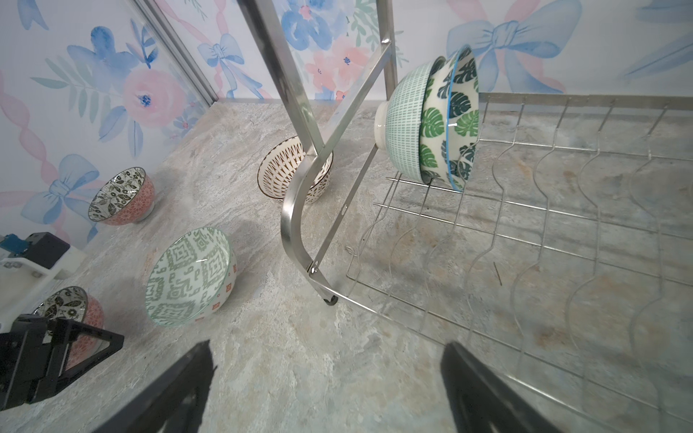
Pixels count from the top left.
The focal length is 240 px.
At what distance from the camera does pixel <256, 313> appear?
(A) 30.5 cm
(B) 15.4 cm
(A) 30.5 cm
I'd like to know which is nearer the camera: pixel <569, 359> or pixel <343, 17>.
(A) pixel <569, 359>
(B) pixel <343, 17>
(A) pixel <569, 359>
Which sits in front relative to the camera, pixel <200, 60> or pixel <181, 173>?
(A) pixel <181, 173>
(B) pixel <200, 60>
(A) pixel <181, 173>
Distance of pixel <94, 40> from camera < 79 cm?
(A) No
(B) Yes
(B) Yes
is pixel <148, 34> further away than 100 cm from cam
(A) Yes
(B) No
(B) No
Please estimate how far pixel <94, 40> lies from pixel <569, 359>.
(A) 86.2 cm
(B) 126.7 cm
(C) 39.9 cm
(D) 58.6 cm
(A) 86.2 cm
